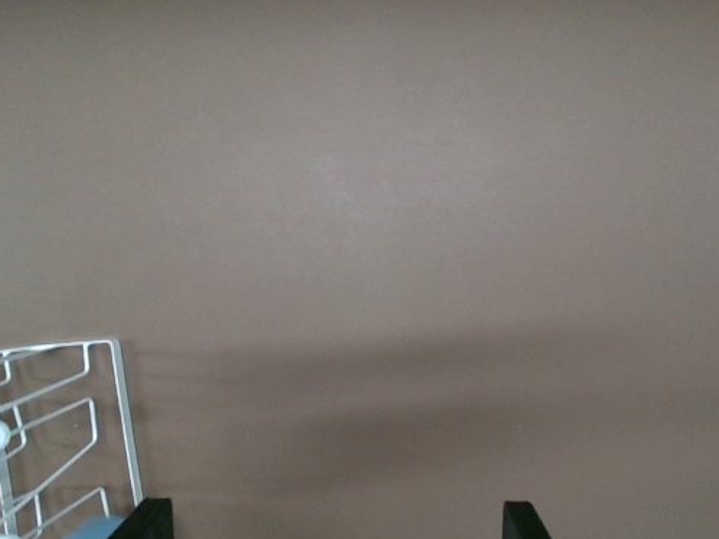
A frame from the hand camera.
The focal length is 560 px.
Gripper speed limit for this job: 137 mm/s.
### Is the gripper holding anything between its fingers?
No, nothing.

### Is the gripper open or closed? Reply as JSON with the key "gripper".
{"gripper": "open"}

### Please verify whether the lens is less than 300mm from the spot at 310,482.
no

### Could you estimate how far the rack located at 5,469 is from the camera (mm)?
533

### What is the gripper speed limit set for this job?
137 mm/s

### Could you estimate how far the spot at 82,270 is from the camera (mm)?
523

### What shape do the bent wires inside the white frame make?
They make angular, zigzag-like bends.

